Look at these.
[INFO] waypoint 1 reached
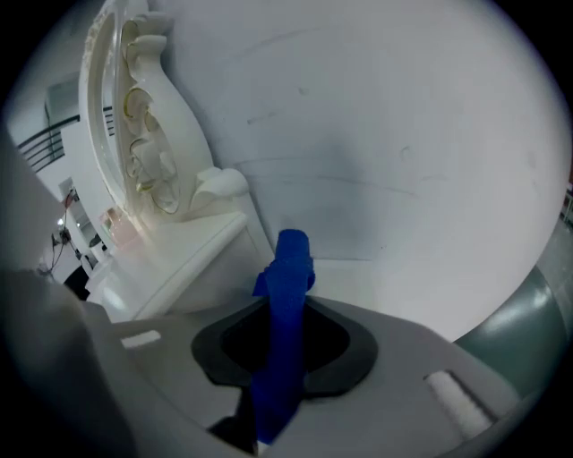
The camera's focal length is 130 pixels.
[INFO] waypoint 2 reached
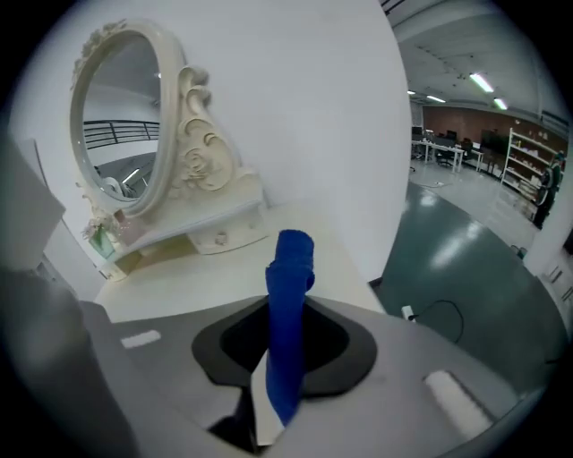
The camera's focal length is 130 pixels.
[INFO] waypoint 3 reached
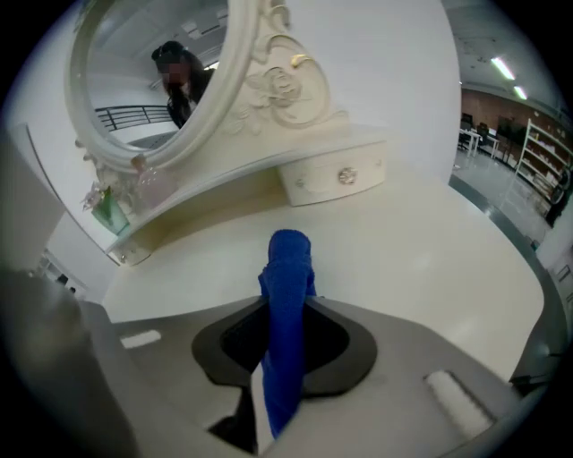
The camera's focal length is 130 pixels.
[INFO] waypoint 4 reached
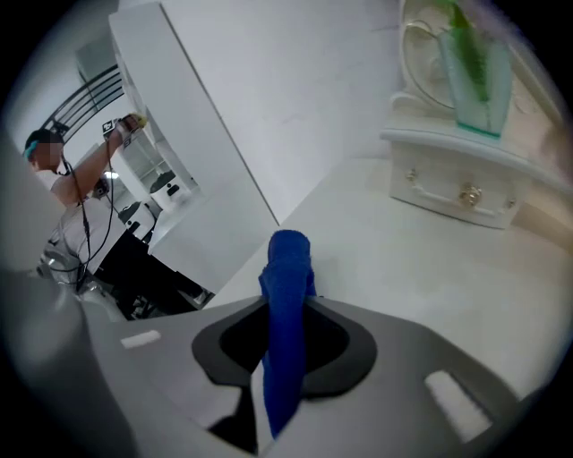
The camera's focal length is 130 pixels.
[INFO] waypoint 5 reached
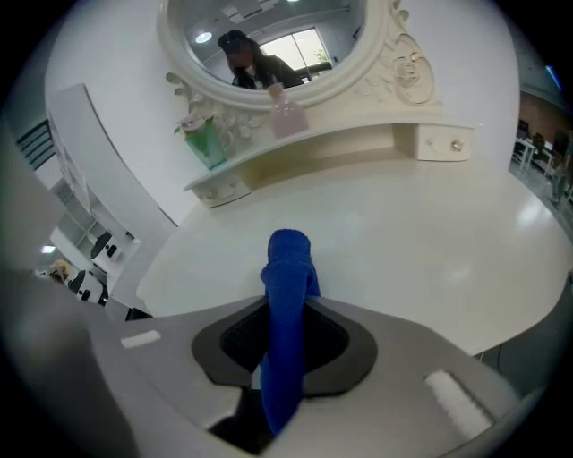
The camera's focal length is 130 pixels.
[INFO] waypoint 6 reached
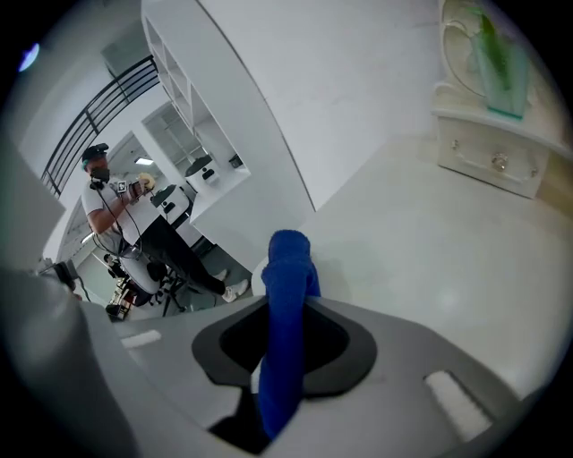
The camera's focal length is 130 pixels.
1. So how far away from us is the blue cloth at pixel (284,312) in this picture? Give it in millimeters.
76 mm
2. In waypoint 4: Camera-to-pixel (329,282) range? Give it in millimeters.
121 mm
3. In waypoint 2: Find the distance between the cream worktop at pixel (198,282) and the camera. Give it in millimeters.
225 mm
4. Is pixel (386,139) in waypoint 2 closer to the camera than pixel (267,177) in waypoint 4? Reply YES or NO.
YES
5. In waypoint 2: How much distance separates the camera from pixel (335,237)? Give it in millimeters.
246 mm
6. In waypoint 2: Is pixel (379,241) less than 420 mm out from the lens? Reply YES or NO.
NO
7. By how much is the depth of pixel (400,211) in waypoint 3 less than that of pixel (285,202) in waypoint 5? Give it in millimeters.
81 mm
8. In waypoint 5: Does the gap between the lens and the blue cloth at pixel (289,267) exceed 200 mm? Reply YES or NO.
NO
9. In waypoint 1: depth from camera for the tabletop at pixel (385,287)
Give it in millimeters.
158 mm
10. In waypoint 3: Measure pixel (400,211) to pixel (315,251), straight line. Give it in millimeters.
135 mm
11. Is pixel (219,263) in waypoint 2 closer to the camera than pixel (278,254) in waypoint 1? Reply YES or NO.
NO
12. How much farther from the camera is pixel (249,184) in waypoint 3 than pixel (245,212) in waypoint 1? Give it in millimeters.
122 mm
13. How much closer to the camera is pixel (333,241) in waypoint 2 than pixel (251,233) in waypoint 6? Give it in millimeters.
462 mm
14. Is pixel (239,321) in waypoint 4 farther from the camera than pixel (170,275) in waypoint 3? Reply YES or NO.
NO
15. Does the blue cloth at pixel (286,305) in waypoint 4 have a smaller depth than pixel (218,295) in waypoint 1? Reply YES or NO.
YES
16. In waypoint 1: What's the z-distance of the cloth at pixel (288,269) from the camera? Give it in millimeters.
95 mm
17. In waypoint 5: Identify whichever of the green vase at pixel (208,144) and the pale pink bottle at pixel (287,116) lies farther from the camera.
the green vase
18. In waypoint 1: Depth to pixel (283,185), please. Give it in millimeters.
133 mm
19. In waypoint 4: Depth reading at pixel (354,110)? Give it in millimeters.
203 mm
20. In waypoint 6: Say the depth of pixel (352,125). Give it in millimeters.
321 mm
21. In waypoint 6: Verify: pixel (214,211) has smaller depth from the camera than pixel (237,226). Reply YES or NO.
YES
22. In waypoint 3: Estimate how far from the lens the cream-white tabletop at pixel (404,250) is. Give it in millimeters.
118 mm
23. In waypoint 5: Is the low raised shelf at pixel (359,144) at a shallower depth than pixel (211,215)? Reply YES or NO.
YES
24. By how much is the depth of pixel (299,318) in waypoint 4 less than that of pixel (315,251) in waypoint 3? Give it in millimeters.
72 mm
